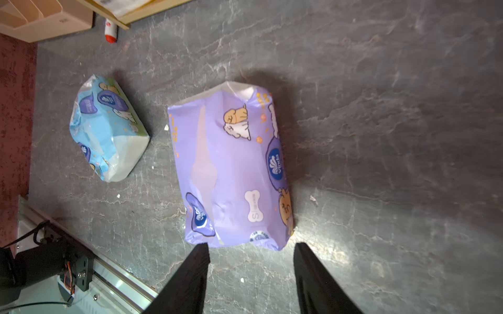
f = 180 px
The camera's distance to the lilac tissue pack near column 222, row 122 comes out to 14.7 cm.
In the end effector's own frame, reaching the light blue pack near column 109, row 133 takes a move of 19.5 cm left, 0.3 cm up and 16.5 cm forward.
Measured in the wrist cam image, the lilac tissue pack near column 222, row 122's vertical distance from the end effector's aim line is 4.4 cm up.
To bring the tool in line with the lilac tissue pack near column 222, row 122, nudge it left.
